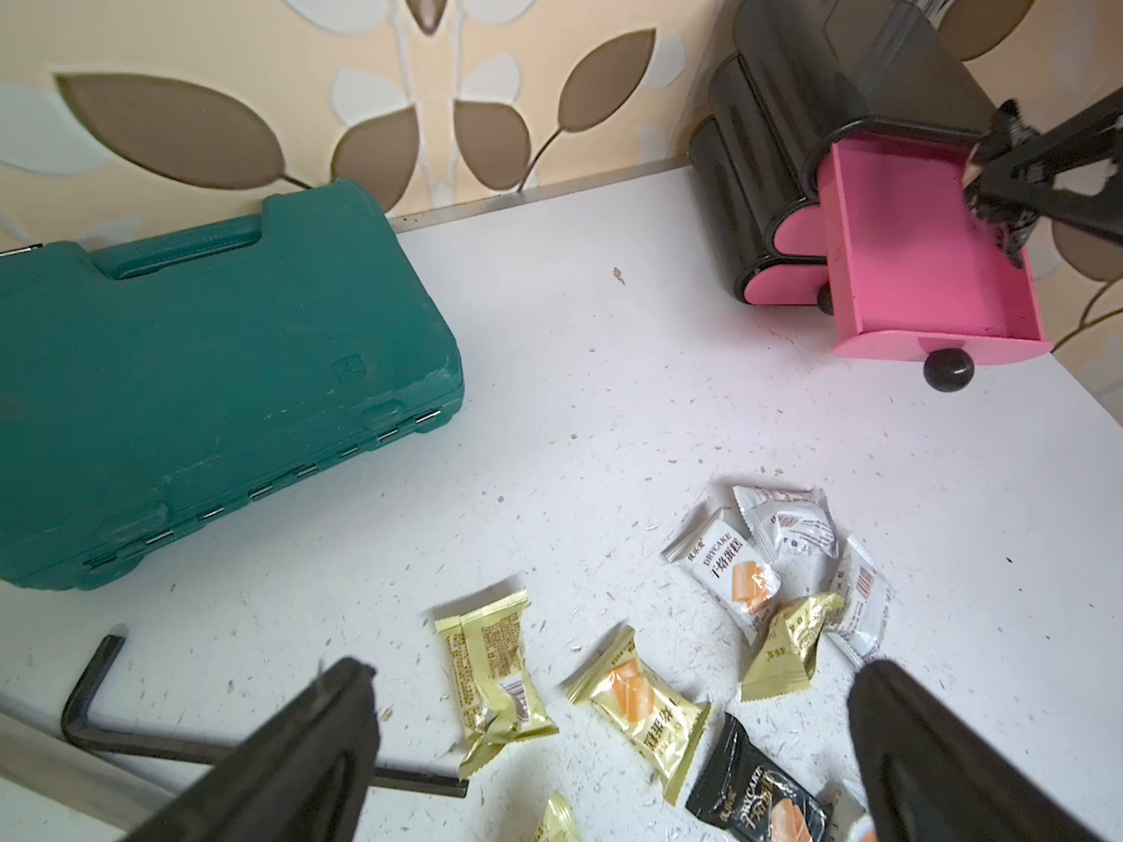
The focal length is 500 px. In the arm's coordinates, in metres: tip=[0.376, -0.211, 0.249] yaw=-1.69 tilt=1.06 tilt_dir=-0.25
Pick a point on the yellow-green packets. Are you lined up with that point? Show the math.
Yellow-green packets: at (498, 680)
Going straight down, the gripper lands at: (526, 725)
Offset right in the picture ≈ -0.018 m
Offset up in the picture ≈ 0.019 m
Picture right, in the arm's axes = (cos(yaw), sin(yaw)) = (cos(-1.69), sin(-1.69)) = (-0.119, -0.993)
Picture up, in the arm's axes = (-sin(yaw), cos(yaw)) = (0.993, -0.119)
Move = offset right · picture right + offset up · picture up = -0.018 · (-0.119, -0.993) + 0.019 · (0.993, -0.119) = (0.021, 0.016) m
New position = tip + move = (0.376, -0.211) + (0.021, 0.016) = (0.397, -0.195) m
Length of the move = √(0.021² + 0.016²) = 0.026 m
Lined up (within 0.02 m)? 0.026 ≥ 0.02, so no
